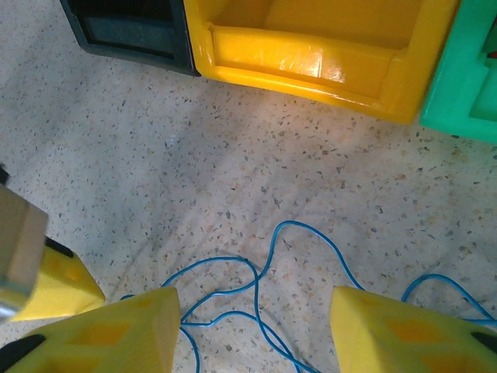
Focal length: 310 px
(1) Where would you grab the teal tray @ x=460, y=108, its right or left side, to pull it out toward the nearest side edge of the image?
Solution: right
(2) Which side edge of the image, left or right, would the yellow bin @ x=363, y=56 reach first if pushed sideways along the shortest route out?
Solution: right
